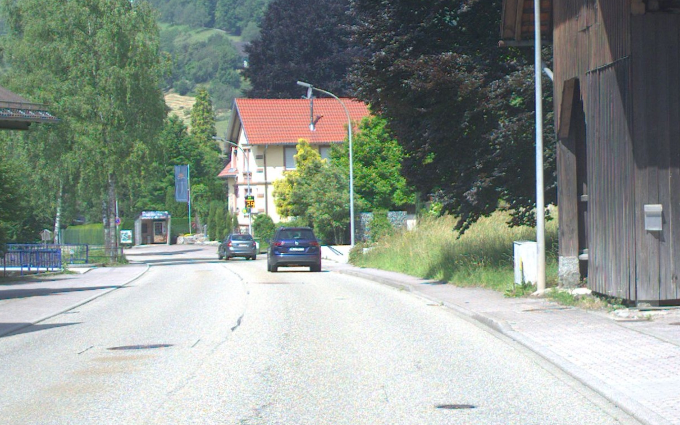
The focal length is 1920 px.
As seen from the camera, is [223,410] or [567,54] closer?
[223,410]

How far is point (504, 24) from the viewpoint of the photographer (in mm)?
41552

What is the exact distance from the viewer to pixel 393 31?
41747 millimetres

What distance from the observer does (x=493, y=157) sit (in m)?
41.1

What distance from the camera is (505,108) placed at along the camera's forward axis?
133 feet

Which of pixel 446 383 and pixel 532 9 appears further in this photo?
pixel 532 9

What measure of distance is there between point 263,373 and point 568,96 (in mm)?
22258

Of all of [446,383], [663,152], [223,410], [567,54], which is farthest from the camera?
[567,54]

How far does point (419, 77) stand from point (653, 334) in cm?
1919

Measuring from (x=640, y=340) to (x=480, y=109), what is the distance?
62.7ft

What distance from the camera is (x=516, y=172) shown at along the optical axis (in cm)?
4033

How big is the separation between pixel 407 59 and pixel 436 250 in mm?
14954

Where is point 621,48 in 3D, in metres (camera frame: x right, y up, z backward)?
(4.25, 2.47, -28.97)

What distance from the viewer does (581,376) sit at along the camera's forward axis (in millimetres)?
18724

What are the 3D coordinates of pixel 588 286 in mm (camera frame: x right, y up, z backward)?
(4452, -1314, -34423)

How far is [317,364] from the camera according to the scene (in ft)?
66.0

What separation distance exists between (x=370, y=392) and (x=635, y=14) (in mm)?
12232

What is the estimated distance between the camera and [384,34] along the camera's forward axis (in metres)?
41.9

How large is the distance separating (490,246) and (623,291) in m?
19.1

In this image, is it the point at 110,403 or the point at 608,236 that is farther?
the point at 608,236

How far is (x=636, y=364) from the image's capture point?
19260mm

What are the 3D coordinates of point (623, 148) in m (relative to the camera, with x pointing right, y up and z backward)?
(4.27, 0.96, -28.93)

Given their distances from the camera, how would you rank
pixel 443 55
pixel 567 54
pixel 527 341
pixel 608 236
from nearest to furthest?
pixel 527 341 → pixel 608 236 → pixel 567 54 → pixel 443 55
